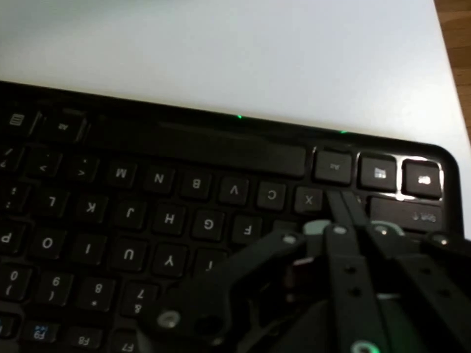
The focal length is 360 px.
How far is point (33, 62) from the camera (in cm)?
21.1
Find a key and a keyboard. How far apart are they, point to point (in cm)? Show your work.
Key: pixel (54, 285), depth ≈ 16.0 cm
Keyboard: pixel (117, 191), depth ≈ 17.7 cm
Difference in the image plane ≈ 4.6 cm
Depth difference = 17.7 - 16.0 = 1.7 cm
Straight-line distance = √(difference in the image plane² + depth difference²) = √(4.6² + 1.7²) = 4.9 cm
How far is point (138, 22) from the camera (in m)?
0.22
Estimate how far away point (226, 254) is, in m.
0.17
